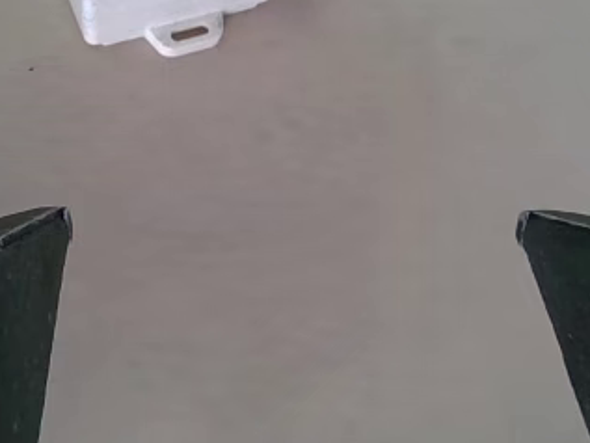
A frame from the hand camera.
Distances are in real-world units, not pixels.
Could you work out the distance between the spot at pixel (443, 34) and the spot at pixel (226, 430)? about 14.0 centimetres
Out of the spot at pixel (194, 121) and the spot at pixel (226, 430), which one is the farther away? the spot at pixel (194, 121)
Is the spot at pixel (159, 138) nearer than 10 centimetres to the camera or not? nope
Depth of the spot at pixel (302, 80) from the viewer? about 21.6 centimetres
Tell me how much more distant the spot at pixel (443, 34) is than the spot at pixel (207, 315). about 5.2 centimetres
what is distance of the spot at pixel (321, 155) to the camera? about 20.8 centimetres
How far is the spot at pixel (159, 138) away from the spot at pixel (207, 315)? about 5.1 centimetres
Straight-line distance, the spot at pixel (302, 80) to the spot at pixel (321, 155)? about 2.4 centimetres
